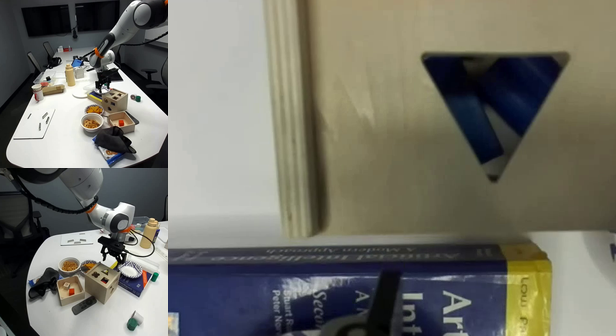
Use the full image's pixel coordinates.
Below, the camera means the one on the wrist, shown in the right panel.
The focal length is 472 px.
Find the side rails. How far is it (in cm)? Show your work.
Pixel: (293, 115)
Edge pixels: (272, 119), (314, 116)
Size in the image = √((314 - 272)² + (119 - 116)²) = 42 px
True size ≈ 1.3 cm
Distance from the camera = focal length × true size / size in the image = 472 × 1.3 / 42 = 14.6 cm
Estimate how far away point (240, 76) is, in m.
0.28
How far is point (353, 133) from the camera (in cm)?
15.6
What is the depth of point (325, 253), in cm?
27.9
